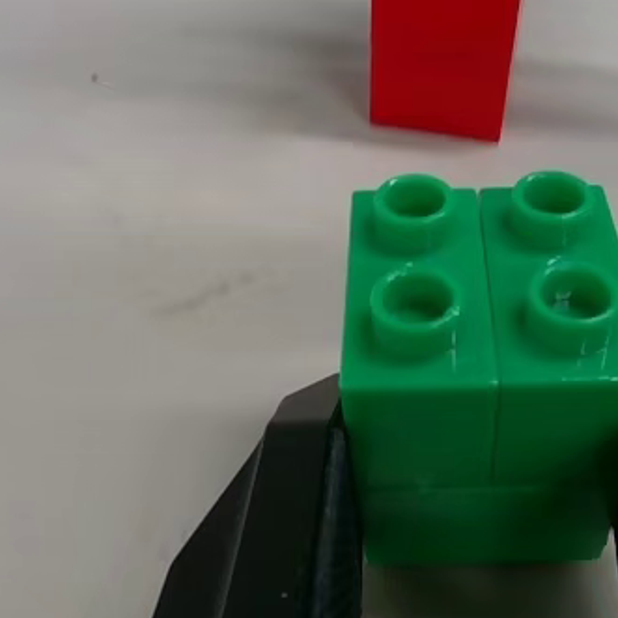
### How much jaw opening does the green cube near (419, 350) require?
around 1.6 centimeters

